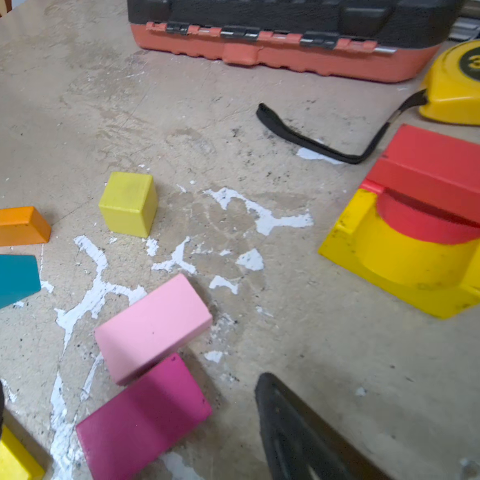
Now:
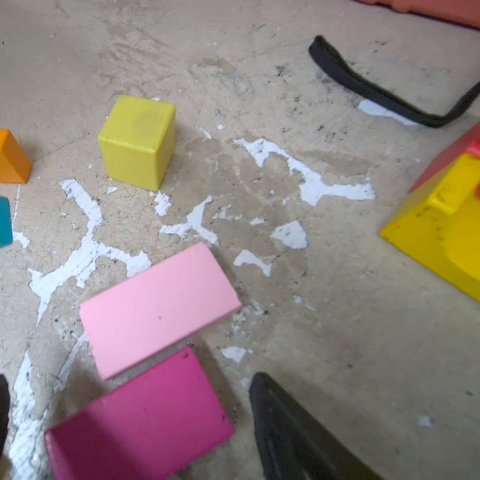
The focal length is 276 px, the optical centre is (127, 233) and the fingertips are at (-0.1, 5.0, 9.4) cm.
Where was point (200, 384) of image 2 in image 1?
[186, 380]
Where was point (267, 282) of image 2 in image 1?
[235, 298]
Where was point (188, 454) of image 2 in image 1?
[180, 434]
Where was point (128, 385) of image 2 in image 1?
[132, 387]
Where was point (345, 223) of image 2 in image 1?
[291, 246]
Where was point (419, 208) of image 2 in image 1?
[332, 231]
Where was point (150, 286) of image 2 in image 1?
[144, 310]
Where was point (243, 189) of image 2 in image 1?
[213, 228]
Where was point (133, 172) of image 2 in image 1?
[127, 226]
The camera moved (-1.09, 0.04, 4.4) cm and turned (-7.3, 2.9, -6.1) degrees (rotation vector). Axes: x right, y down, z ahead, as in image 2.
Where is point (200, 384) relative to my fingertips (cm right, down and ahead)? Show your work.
Same point in image 1: (186, 380)
Lens distortion: small
Without the rotation = (186, 380) rotated by (7.3, -2.9, 6.1) degrees = (156, 341)
Shift in x = 156 - 200 = -44 px
Pixels from centre = 156 - 127 = 29 px
Depth = (focal length · move right - pixels from centre · move ahead) / shift = (276 · (-1.09) - 29 · 4.4) / (-44) = (-300.84 - 127.6) / (-44) = -428.44 / (-44) = 9.7 cm
Right of the camera ≈ 2.6 cm
Down from the camera ≈ 5.0 cm
From the fingertips = (right, down, depth) - fingertips = (2.6, 5.0, 9.7) - (-0.1, 5.0, 9.4) = (2.7, 0.0, 0.3) cm
Would closing now pinch that exact spot? maybe
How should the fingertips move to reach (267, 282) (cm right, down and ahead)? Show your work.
Same point in image 1: (235, 298)
Lens distortion: small
Without the rotation = (235, 298) rotated by (7.3, -2.9, 6.1) degrees = (212, 271)
Shift in x = 212 - 267 = -55 px
Pixels from centre = 212 - 127 = 85 px
Depth = (focal length · move right - pixels from centre · move ahead) / shift = (276 · (-1.09) - 85 · 4.4) / (-55) = (-300.84 - 374) / (-55) = -674.84 / (-55) = 12.3 cm
Right of the camera ≈ 6.2 cm
Down from the camera ≈ 2.0 cm
From the fingertips = (right, down, depth) - fingertips = (6.2, 2.0, 12.3) - (-0.1, 5.0, 9.4) = (6.3, -3.0, 2.9) cm
Would closing now pinch that exact spot? no
